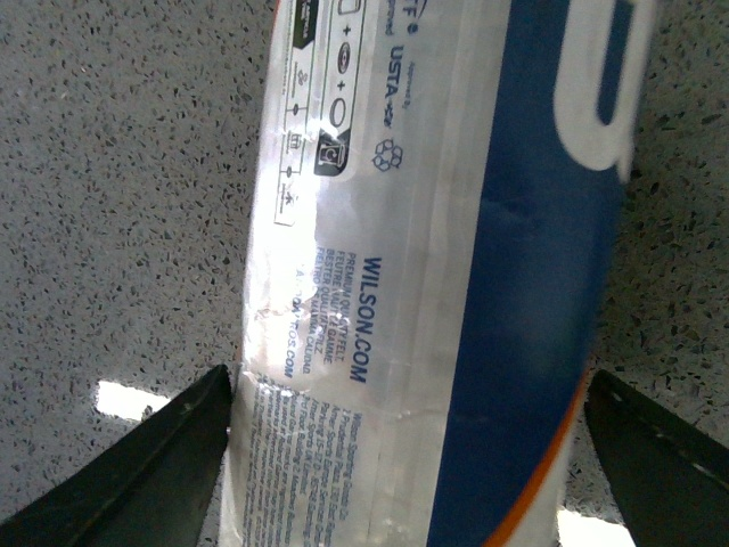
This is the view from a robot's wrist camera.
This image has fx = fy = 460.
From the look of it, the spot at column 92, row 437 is 7.2 inches from the camera.
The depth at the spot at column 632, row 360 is 4.9 inches.
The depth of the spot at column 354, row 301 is 2.9 inches.
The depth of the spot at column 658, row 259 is 4.8 inches.
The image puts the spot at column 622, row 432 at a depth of 3.4 inches.
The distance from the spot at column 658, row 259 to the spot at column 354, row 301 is 3.7 inches.
